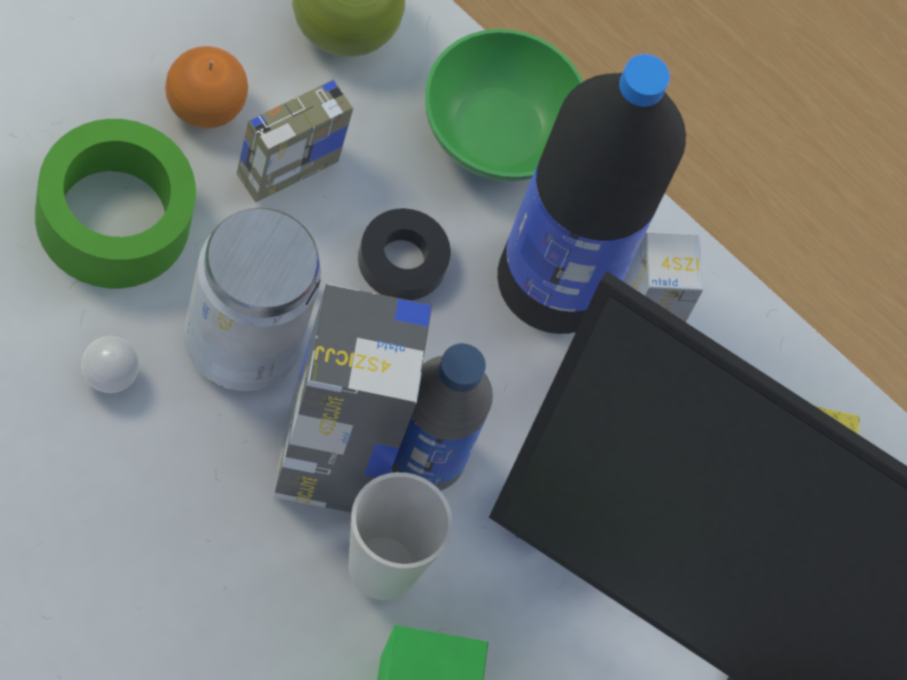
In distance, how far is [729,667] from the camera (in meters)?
2.199

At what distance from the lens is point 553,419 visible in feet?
6.762

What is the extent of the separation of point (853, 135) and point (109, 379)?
139.3 centimetres

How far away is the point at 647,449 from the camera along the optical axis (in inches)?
79.57

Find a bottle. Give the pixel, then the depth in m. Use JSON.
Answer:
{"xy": [445, 416], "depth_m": 2.211}

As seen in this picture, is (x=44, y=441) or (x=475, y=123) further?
(x=475, y=123)

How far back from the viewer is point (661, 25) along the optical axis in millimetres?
3501

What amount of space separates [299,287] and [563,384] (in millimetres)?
270

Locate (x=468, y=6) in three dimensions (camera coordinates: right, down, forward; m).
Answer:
(0.015, -0.352, 3.472)

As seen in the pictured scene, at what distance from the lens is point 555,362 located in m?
2.378

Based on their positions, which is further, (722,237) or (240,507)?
(722,237)

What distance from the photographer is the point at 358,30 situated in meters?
2.397

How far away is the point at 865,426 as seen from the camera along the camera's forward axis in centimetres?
239.7

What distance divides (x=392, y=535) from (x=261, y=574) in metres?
0.096

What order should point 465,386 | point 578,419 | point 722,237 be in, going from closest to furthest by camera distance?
1. point 578,419
2. point 465,386
3. point 722,237

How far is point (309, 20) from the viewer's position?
7.887 ft

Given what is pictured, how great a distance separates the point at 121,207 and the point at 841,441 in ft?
2.273

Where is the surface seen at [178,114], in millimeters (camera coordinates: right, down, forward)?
(-199, -163, 2383)
